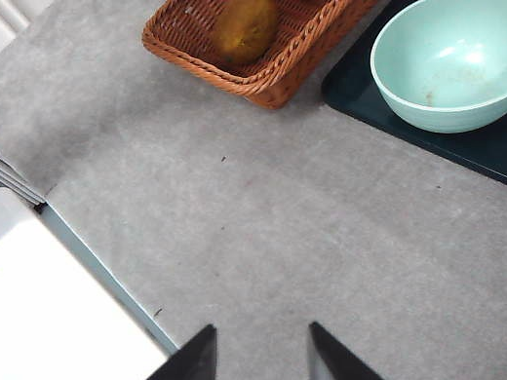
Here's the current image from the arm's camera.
The estimated depth of the wicker basket located at (283, 73) from the camera is 36.9cm.
The distance separating the brown oval fruit located at (245, 28) from the fingertips is 37.1cm.
In the photo, the wicker basket located at (283, 73) is found to the right of the gripper.
